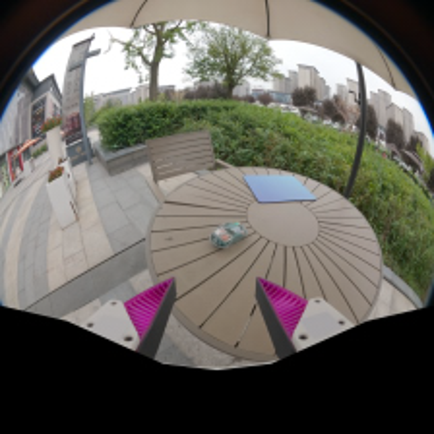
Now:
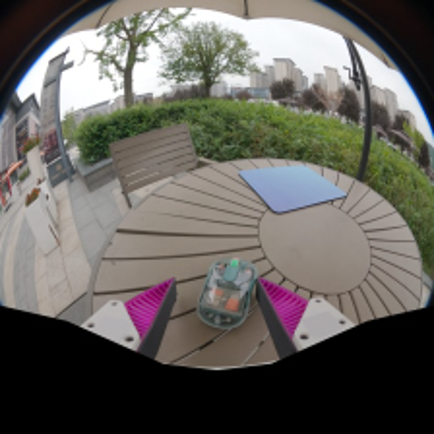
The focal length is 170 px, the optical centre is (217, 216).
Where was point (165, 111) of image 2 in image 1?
[188, 109]
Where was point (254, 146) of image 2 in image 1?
[266, 152]
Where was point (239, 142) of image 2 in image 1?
[253, 147]
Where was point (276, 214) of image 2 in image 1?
[259, 203]
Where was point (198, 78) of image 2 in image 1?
[222, 78]
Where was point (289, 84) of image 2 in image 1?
[311, 92]
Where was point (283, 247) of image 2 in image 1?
[258, 219]
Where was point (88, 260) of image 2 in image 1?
[106, 235]
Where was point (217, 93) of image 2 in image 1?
[239, 94]
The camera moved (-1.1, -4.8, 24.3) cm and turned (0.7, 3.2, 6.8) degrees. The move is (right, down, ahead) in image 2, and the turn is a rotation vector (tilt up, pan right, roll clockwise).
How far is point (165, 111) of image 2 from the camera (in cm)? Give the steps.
Match in image 1: (188, 109)
Lens distortion: too large to triangulate
Estimated depth ~ 297.2 cm
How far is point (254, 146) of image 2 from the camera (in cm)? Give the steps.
Match in image 1: (266, 152)
Lens distortion: too large to triangulate
Estimated depth ~ 183.5 cm
